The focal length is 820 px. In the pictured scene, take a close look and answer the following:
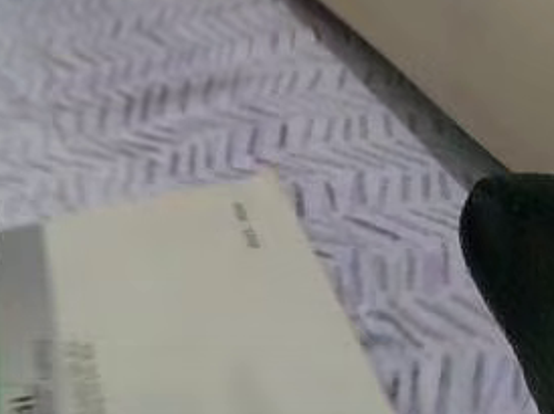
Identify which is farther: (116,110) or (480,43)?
(116,110)

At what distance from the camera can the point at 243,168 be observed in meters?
0.52

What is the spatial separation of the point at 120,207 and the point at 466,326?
0.21 m

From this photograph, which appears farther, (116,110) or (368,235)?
(116,110)

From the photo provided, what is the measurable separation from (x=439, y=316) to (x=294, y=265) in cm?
7.9

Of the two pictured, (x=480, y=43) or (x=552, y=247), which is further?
(x=480, y=43)

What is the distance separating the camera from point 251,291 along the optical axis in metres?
0.44

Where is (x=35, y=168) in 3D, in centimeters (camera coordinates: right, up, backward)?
(-15.7, 2.5, -51.8)

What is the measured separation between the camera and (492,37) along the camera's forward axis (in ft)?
1.44

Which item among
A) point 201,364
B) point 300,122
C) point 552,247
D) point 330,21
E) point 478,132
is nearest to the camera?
point 552,247

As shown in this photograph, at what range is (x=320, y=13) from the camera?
2.245 ft

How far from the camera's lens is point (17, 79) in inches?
23.92

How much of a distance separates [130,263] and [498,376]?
0.20 meters

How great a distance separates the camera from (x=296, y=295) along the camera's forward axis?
438 millimetres

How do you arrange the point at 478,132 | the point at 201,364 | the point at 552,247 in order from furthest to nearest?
the point at 478,132, the point at 201,364, the point at 552,247

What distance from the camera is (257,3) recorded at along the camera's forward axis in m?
0.70

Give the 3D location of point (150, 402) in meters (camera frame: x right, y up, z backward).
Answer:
(-0.060, -0.091, -0.386)

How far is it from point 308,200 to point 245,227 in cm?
4.4

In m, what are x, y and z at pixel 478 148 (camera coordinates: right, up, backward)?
(0.127, 0.038, -0.538)

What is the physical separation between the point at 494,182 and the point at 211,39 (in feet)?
1.85

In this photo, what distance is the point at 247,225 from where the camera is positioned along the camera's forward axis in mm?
479

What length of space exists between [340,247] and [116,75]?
24.5 cm

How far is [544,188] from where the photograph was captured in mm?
95
